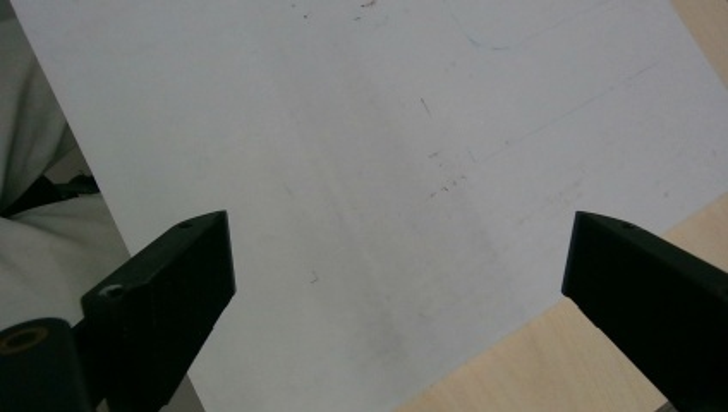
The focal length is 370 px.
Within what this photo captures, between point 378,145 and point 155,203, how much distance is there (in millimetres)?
164

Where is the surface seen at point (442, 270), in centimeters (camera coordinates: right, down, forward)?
(5.8, 4.8, 27.5)

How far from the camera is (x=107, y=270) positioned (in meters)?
0.361

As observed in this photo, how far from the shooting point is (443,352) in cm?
26.5

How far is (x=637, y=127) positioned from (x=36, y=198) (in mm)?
671

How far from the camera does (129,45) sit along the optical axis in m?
0.271

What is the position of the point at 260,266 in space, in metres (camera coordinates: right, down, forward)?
(-0.072, 0.043, 0.259)

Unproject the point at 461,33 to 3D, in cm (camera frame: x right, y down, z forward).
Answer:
(8.1, -14.3, 31.0)

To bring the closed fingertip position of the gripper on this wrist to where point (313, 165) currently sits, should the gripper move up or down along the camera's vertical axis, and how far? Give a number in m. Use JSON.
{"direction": "up", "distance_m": 0.036}

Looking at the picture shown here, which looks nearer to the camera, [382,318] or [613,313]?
[613,313]

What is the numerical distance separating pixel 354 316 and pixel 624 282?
7.94 inches

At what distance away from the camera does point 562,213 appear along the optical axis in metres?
0.295

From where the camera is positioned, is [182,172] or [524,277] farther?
[524,277]

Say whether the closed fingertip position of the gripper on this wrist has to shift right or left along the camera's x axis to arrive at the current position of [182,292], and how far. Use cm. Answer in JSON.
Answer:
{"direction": "left", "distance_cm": 4.5}

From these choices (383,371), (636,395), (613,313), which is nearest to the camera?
(613,313)

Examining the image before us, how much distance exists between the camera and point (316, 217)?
0.270m

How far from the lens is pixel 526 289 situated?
281 millimetres

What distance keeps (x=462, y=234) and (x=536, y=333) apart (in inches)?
3.62

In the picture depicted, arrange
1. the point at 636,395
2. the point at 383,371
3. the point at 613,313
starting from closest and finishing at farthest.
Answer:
the point at 613,313 → the point at 383,371 → the point at 636,395

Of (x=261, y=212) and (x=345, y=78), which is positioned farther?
(x=345, y=78)

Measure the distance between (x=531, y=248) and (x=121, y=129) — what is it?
0.314 meters

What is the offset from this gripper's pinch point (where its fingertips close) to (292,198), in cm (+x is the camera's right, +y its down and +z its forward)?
(-6.0, -1.2, 15.7)

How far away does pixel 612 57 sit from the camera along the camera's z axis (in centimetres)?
32.6

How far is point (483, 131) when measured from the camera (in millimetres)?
298

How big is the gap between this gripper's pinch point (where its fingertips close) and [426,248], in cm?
17.0

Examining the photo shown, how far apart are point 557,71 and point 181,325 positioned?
1.131ft

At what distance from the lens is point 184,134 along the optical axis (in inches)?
10.49
